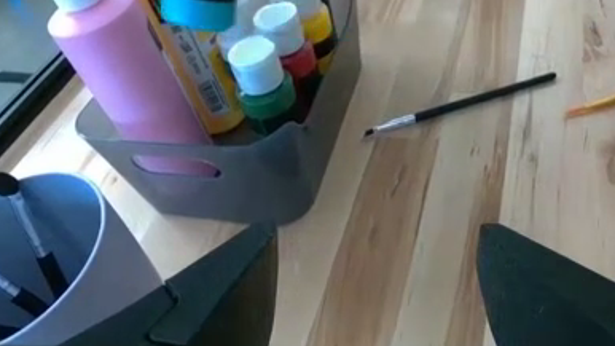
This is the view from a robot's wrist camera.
Question: If you measured straight from the pink bottle seen at <117, 67> to the tray seen at <235, 173> with a ruler, what would you get?
Answer: They're about 85 millimeters apart.

Question: Need depth of the pink bottle seen at <117, 67> from the camera.
Answer: Maybe 281 millimeters.

Question: Need to know how much deeper the spot at <150, 47> is than the spot at <523, 324>.
Answer: It's 209 millimeters deeper.

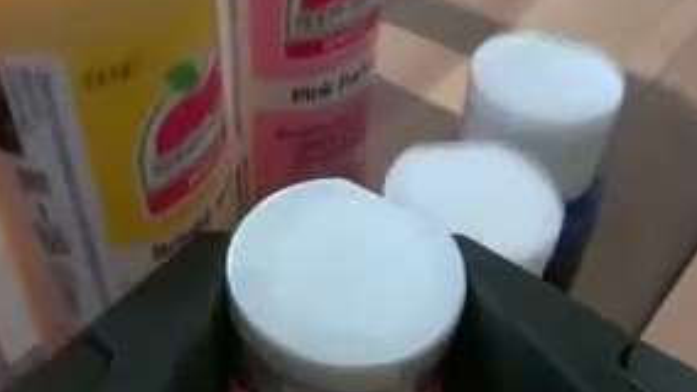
Question: If you measured straight from the yellow-orange bottle seen at <65, 62> to the spot at <254, 300> with a ruler, what would you get?
Answer: They're about 49 millimeters apart.

Question: Need depth of the yellow-orange bottle seen at <65, 62> from the camera.
Answer: Maybe 109 millimeters.

Question: Need to know how much deeper the spot at <533, 177> is than the spot at <254, 300>.
Answer: It's 40 millimeters deeper.

